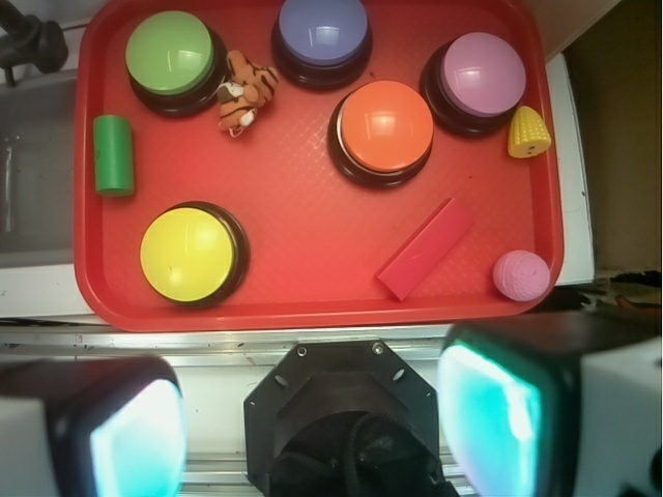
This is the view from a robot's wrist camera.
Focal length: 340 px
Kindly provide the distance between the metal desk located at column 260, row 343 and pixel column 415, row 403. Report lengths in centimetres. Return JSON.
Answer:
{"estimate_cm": 13.1}
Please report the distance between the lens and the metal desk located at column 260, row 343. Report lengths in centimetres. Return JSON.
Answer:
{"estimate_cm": 28.0}
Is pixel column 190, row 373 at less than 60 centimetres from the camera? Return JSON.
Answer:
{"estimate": true}
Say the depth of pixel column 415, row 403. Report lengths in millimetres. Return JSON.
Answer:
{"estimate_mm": 261}
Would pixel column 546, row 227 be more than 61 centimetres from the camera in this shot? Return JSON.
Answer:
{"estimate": false}
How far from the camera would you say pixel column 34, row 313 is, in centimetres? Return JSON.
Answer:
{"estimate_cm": 28.0}
